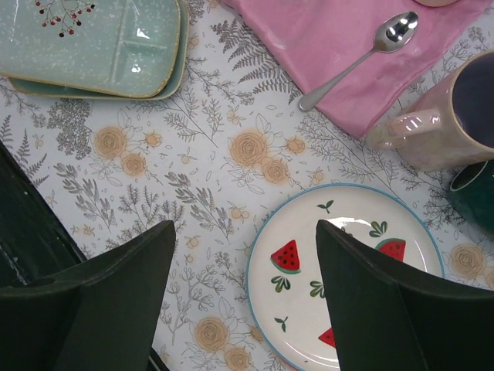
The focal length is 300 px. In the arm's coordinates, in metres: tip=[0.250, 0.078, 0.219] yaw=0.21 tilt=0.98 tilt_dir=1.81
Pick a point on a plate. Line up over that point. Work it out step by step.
Plate: pixel (285, 290)
Going straight down, the gripper lands at: (254, 224)
Gap right in the image ≈ 0.035 m
Gap up in the image ≈ -0.071 m
Image right, in the arm's axes = (cos(yaw), sin(yaw)) = (cos(0.21), sin(0.21)) = (0.978, 0.208)
Image up, in the arm's axes = (-sin(yaw), cos(yaw)) = (-0.208, 0.978)
Move = gap right · image right + gap up · image up = 0.035 · (0.978, 0.208) + (-0.071) · (-0.208, 0.978) = (0.049, -0.062) m
Goal = tip + move = (0.250, 0.078) + (0.049, -0.062) = (0.299, 0.016) m
Distance to move = √(0.049² + (-0.062)²) = 0.079 m
Lined up before the move (within 0.02 m)? 0.079 ≥ 0.02, so no
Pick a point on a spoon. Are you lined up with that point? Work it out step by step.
Spoon: pixel (395, 32)
Going straight down, the gripper lands at: (254, 224)
Gap right in the image ≈ 0.162 m
Gap up in the image ≈ 0.218 m
Image right, in the arm's axes = (cos(yaw), sin(yaw)) = (cos(0.21), sin(0.21)) = (0.978, 0.208)
Image up, in the arm's axes = (-sin(yaw), cos(yaw)) = (-0.208, 0.978)
Move = gap right · image right + gap up · image up = 0.162 · (0.978, 0.208) + 0.218 · (-0.208, 0.978) = (0.113, 0.247) m
Goal = tip + move = (0.250, 0.078) + (0.113, 0.247) = (0.363, 0.325) m
Distance to move = √(0.113² + 0.247²) = 0.272 m
Lined up (within 0.02 m)? 0.272 ≥ 0.02, so no
